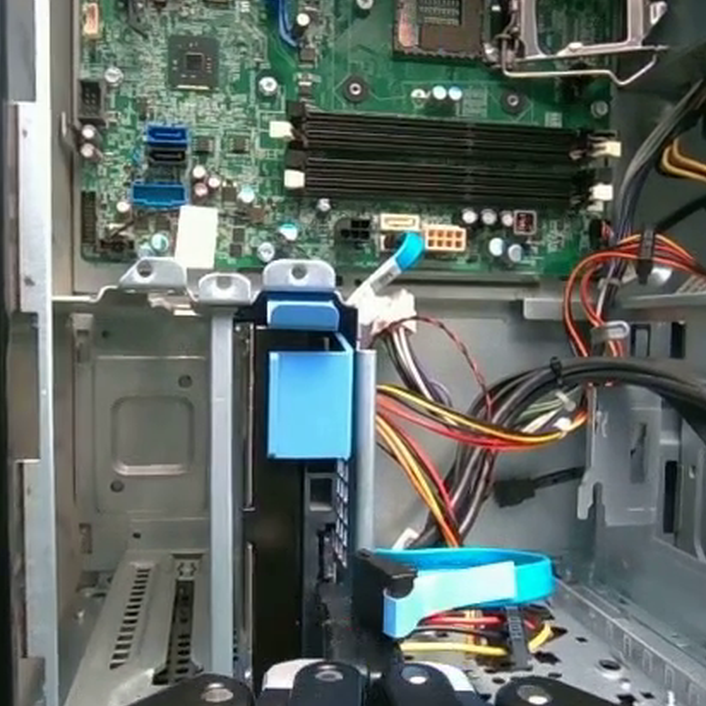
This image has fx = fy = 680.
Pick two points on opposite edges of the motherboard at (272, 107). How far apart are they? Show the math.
True size ≈ 24.2 cm
Endpoints: (79, 103), (609, 114)
Size in pixels = √((609 - 79)² + (114 - 103)²) = 530 px
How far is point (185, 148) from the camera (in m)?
0.29
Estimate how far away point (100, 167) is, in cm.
28.8
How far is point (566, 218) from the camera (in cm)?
32.3
